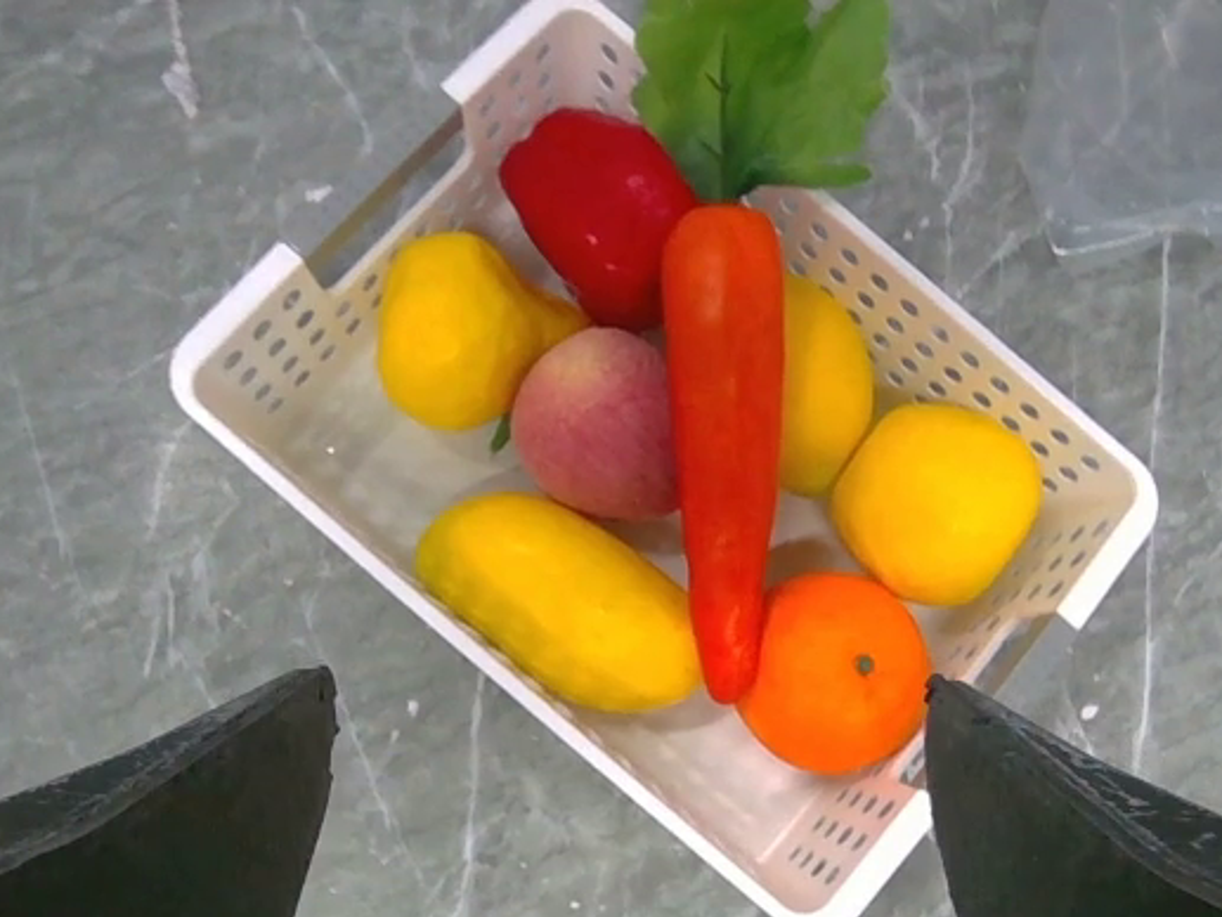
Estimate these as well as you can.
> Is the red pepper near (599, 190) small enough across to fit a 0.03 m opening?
No.
